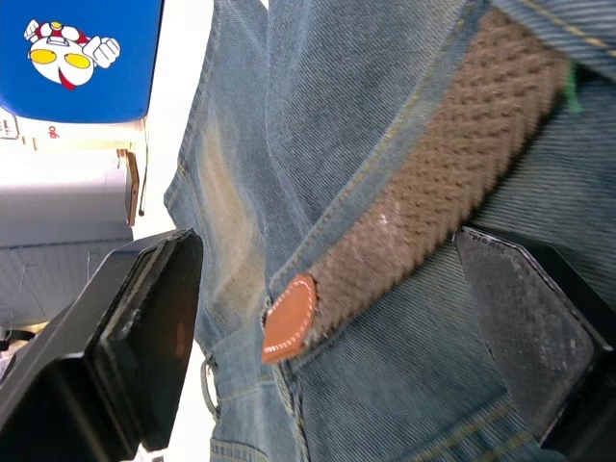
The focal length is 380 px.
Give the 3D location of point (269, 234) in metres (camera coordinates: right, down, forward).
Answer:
(-0.023, 0.004, 0.221)

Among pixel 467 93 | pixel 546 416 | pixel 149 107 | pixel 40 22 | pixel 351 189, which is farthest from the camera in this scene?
pixel 149 107

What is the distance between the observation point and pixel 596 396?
2.24 inches

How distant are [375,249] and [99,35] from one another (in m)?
0.50

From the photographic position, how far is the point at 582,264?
8.0 cm

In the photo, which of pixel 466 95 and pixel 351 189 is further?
pixel 351 189

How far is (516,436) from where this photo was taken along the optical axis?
88 millimetres

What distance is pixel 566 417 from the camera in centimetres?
6.1

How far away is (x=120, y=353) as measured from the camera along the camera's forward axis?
5.7 cm

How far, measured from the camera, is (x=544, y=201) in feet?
0.28

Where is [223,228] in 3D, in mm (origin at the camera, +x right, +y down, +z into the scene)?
(-72, 1, 321)

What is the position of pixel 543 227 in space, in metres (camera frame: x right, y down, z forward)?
(0.053, 0.000, 0.085)

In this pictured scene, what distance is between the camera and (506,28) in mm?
83

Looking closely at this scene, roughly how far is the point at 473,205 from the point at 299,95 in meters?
0.08

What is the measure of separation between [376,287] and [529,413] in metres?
0.06

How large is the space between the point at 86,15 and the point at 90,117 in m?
0.17

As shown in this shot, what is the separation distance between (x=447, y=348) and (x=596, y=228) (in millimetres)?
47

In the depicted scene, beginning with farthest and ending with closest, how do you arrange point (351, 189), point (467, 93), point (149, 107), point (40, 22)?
point (149, 107) > point (40, 22) > point (351, 189) > point (467, 93)

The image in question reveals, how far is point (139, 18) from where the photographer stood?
45.9cm

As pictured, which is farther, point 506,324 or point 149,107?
point 149,107

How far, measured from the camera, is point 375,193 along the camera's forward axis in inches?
4.68

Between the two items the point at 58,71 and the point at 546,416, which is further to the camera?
the point at 58,71

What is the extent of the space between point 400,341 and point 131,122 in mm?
683
